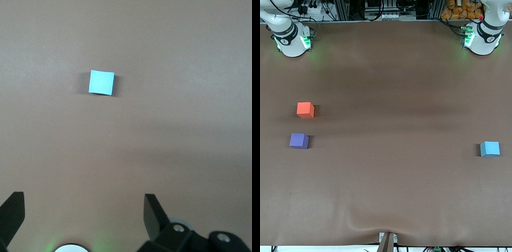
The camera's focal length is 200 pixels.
Input: Report the horizontal and vertical correction that brings the gripper in line with the blue cube near <101, 83>. Reply in plain English.
Output: Correction is 0.021 m right and 0.148 m up.
Input: find the forward offset of the blue cube near <101, 83> from the fingertips along the approach axis
Reply in plain English.
Output: Something like 0.391 m.
